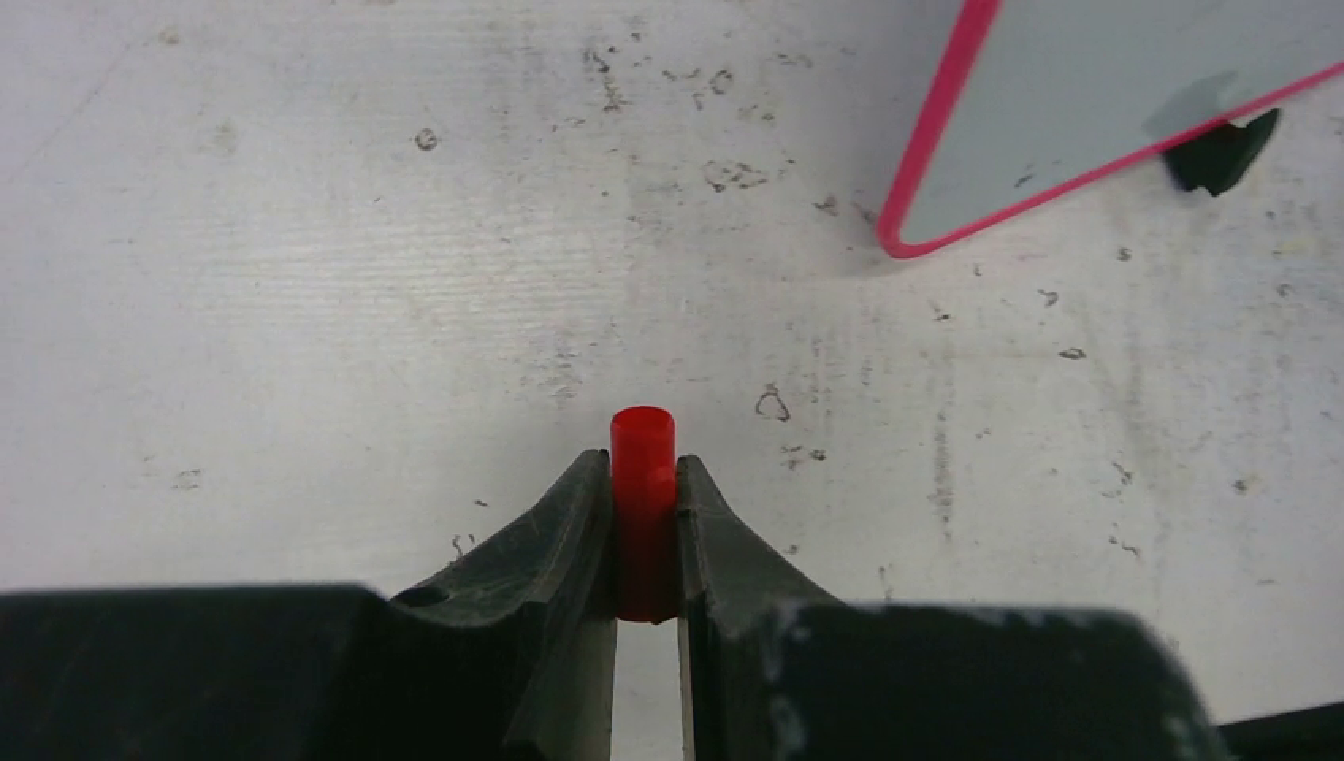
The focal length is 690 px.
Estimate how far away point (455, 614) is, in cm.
6.6
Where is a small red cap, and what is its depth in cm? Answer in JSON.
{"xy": [642, 436], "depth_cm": 11.2}
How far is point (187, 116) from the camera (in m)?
0.203
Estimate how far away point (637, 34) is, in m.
0.227
